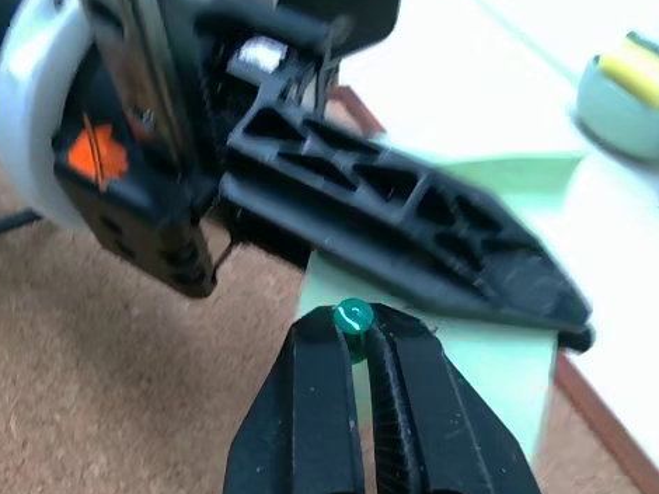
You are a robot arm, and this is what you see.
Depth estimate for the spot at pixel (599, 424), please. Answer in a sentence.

The spot at pixel (599, 424) lies at roughly 253 millimetres from the camera.

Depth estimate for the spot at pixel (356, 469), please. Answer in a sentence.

The spot at pixel (356, 469) lies at roughly 60 millimetres from the camera.

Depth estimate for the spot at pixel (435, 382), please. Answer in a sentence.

The spot at pixel (435, 382) lies at roughly 73 millimetres from the camera.

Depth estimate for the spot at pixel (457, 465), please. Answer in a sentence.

The spot at pixel (457, 465) lies at roughly 61 millimetres from the camera.

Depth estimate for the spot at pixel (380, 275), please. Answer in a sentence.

The spot at pixel (380, 275) lies at roughly 114 millimetres from the camera.

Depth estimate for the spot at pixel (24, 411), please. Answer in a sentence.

The spot at pixel (24, 411) lies at roughly 160 millimetres from the camera.

